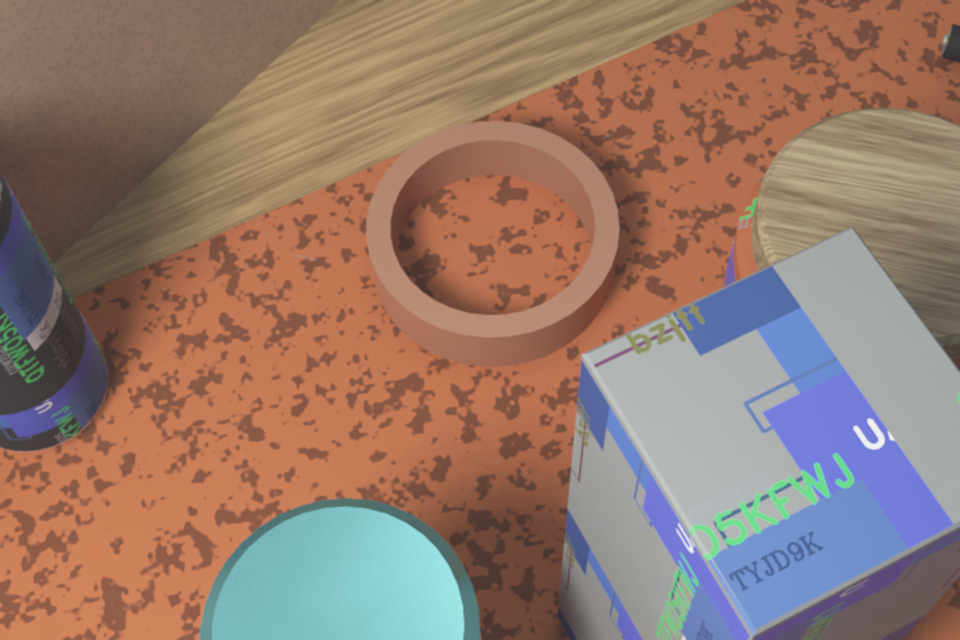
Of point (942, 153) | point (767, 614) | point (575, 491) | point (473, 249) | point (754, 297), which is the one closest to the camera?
point (767, 614)

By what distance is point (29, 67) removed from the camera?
0.480 m

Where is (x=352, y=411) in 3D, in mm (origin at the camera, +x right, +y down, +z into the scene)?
(-47, 33, 523)

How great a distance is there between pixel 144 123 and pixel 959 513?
1.192ft

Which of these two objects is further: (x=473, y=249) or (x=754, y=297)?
(x=473, y=249)

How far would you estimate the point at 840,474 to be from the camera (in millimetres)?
294

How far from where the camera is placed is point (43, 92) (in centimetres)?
49.3

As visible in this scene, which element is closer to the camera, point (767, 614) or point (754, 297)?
point (767, 614)

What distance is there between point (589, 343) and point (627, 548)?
193 mm

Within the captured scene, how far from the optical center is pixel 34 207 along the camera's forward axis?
20.70 inches

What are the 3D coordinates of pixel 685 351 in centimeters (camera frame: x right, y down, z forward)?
(4.4, 0.7, 30.8)

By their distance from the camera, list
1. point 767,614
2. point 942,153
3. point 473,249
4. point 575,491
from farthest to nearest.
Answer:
point 473,249, point 942,153, point 575,491, point 767,614

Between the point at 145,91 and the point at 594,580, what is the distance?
263 millimetres

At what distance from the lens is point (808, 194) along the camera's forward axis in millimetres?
411

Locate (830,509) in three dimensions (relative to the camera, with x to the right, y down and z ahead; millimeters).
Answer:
(71, 38, 291)

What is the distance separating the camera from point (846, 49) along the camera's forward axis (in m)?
0.596

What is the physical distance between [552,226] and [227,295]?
0.128 m

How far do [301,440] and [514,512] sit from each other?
0.268 feet

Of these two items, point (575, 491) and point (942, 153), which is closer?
point (575, 491)

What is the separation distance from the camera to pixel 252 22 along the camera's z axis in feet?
1.869

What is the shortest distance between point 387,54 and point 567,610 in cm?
25.5

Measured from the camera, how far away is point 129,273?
1.812 feet

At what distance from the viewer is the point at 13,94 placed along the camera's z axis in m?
0.481
